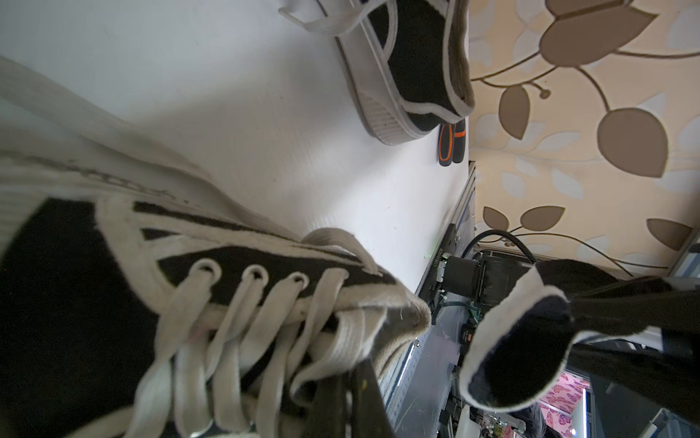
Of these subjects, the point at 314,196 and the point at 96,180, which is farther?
the point at 314,196

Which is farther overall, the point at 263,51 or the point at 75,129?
the point at 263,51

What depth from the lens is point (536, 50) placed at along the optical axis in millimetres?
449

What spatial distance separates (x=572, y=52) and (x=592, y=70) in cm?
4.7

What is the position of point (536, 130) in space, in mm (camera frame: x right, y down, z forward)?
(400, -176, 520)

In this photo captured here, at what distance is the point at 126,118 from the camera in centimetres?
9.0

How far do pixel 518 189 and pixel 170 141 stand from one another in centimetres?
71.2

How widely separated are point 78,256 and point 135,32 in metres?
0.076

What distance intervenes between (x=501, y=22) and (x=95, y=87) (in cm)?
60.2

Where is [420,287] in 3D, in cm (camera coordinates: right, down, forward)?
(12.0, 10.7, 40.5)

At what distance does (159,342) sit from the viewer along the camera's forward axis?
69 mm

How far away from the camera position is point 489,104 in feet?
1.761

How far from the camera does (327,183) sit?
186mm

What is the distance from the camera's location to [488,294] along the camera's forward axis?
1.278 feet

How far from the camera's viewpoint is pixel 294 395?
73 millimetres

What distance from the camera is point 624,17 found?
1.232ft

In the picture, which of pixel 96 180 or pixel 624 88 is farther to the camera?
pixel 624 88
